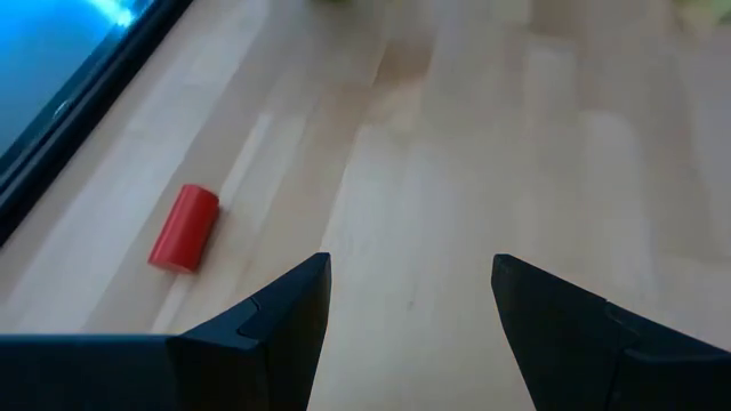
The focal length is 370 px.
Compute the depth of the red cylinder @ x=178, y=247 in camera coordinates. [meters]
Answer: 0.248 meters
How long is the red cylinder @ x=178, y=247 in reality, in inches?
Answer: 2.4 inches
